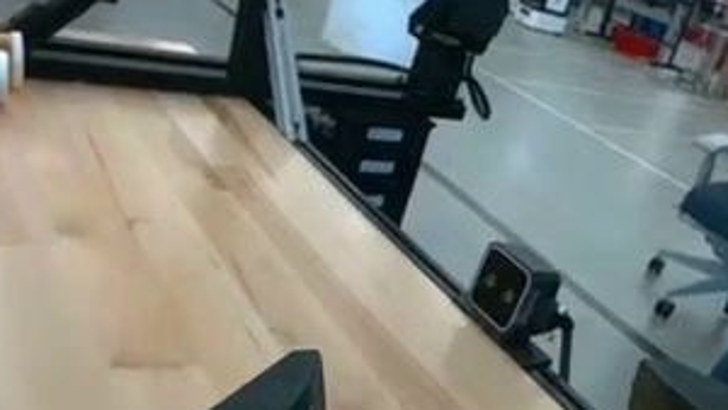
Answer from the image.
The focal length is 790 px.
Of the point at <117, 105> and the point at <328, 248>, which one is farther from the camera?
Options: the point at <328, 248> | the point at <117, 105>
the point at <117, 105>
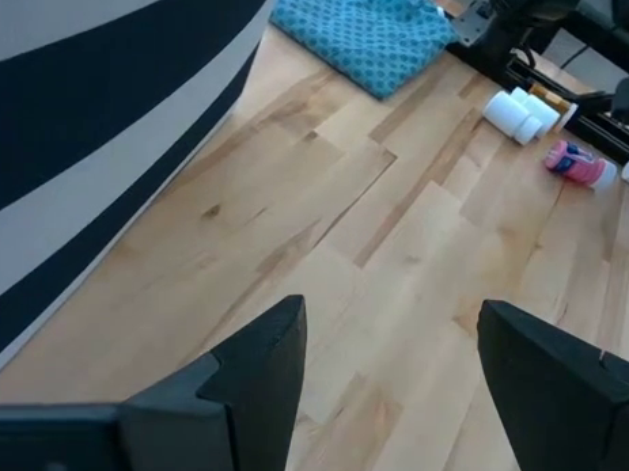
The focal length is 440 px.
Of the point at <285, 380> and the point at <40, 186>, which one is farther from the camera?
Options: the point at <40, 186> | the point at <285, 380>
the point at <40, 186>
